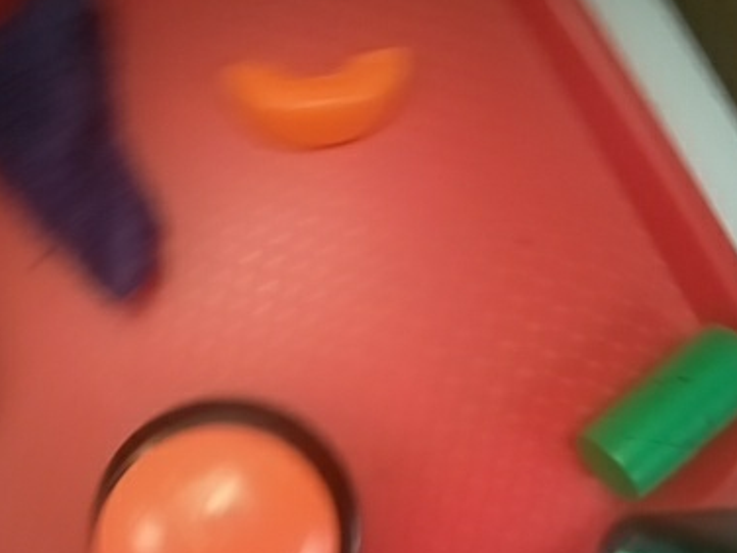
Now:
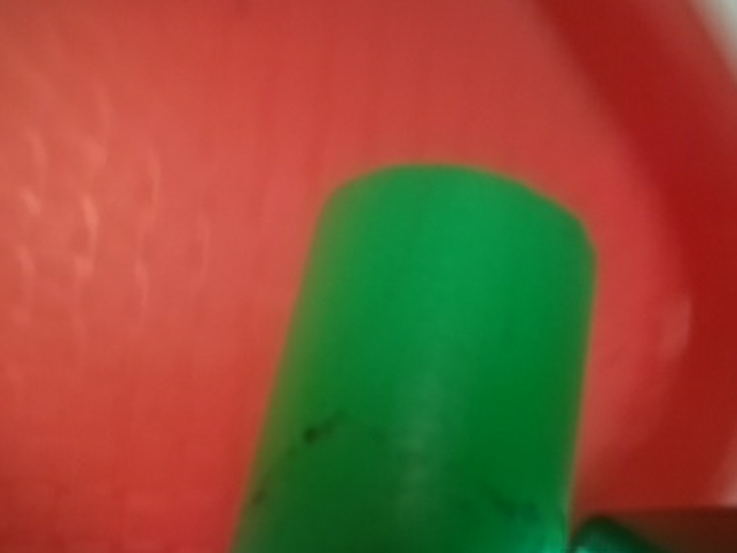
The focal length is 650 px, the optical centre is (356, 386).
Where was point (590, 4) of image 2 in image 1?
[687, 248]
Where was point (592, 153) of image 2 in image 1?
[681, 311]
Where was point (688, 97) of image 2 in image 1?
[728, 295]
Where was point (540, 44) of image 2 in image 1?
[662, 259]
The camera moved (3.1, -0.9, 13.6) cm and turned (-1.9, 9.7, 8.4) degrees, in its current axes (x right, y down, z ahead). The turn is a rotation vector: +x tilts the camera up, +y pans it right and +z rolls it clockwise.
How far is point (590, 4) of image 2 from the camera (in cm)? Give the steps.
Same point in image 1: (687, 248)
Lens distortion: too large to triangulate
Depth by eye ≈ 9.9 cm
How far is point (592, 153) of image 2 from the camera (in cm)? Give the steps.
Same point in image 1: (681, 311)
Lens distortion: small
Corrected for the turn = (681, 311) rotated by (1.9, -9.7, -8.4) degrees = (540, 258)
Shift in y = 258 − 153 = 105 px
Pixels from centre = 258 − 386 = -128 px
Depth = (focal length × move down − pixels from centre × move ahead) ÷ shift = (650 × (-0.9) − (-128) × 13.6) ÷ 105 = (-585 − (-1740.8)) ÷ 105 = 1155.8 ÷ 105 = 11.0 cm
